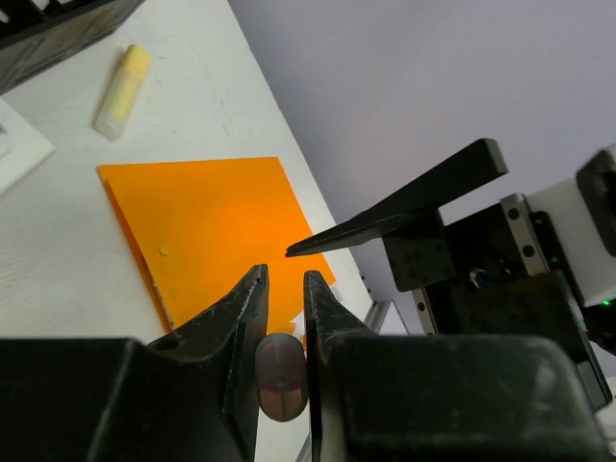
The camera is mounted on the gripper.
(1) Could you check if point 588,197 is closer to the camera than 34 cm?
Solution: yes
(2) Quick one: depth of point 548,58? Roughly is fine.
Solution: 56 cm from the camera.
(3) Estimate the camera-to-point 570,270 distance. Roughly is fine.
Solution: It's 18 cm away.
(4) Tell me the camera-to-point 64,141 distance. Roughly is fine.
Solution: Roughly 30 cm from the viewpoint.
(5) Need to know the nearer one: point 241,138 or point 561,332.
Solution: Point 561,332 is closest.
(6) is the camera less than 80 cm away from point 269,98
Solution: yes
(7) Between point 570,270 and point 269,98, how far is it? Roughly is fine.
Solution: Close to 55 cm.
